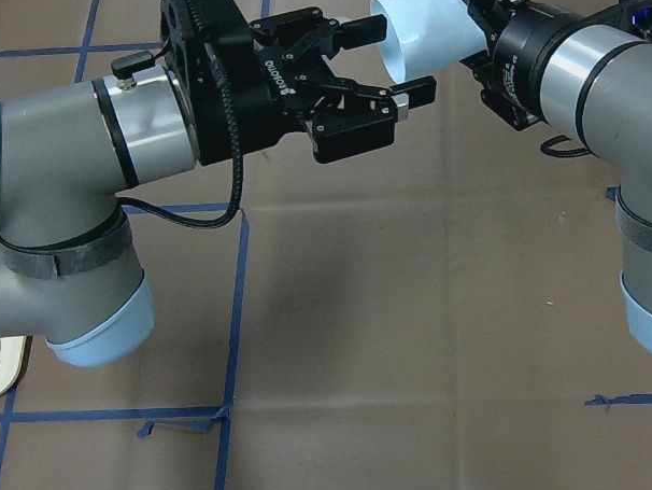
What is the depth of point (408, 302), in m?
0.836
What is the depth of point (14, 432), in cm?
80.1
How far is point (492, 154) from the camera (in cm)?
90.5
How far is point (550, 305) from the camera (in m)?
0.827
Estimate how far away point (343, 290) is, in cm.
84.2
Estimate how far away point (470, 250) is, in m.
0.856
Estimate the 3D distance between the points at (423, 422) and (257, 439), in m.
0.173
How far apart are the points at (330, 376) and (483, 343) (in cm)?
16.7
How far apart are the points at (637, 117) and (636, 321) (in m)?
0.145
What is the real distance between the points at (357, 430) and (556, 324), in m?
0.240
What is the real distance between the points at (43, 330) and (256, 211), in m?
0.386
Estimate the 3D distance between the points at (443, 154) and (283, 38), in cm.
35.2
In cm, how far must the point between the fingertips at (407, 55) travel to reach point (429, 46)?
2.0
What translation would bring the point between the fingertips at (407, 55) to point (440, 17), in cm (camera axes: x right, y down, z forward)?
2.6, -3.1, 0.5
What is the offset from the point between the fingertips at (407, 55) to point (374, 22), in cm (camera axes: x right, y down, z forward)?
-2.7, -3.1, 2.0
